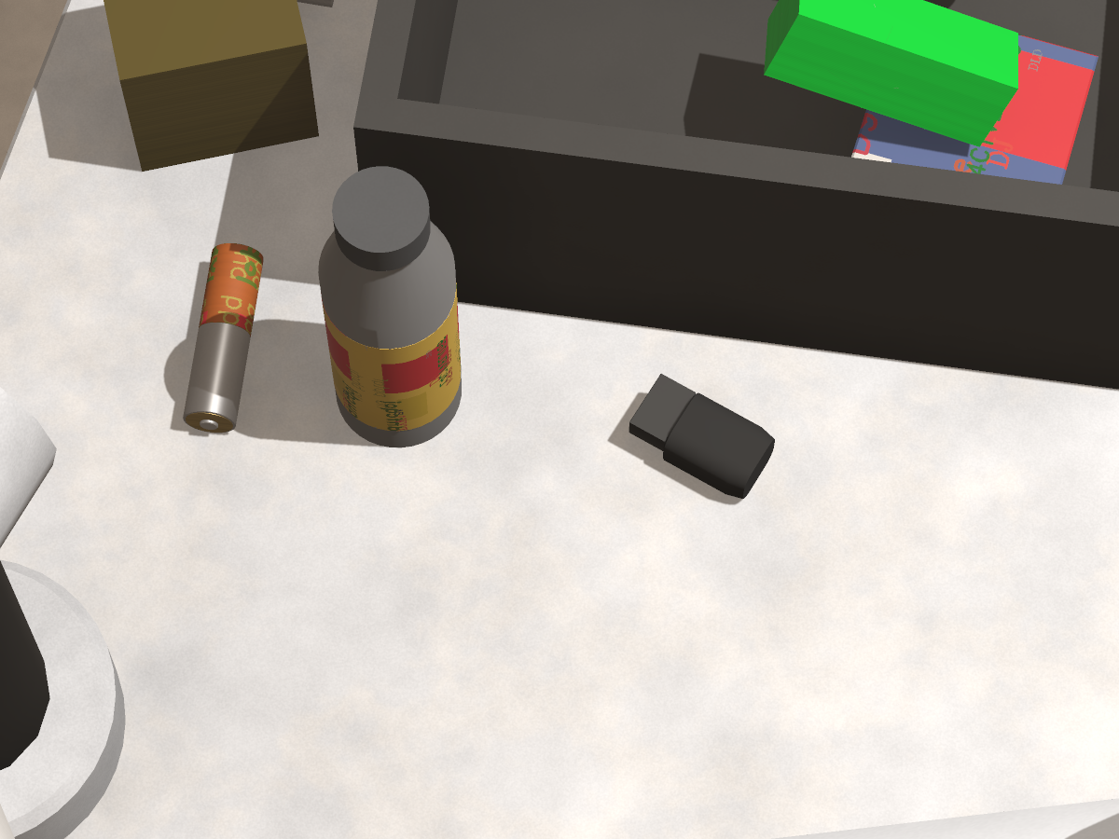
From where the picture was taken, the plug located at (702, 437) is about 108.1 centimetres away.
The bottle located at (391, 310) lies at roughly 100.6 centimetres from the camera.
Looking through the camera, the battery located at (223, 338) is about 109.7 centimetres away.
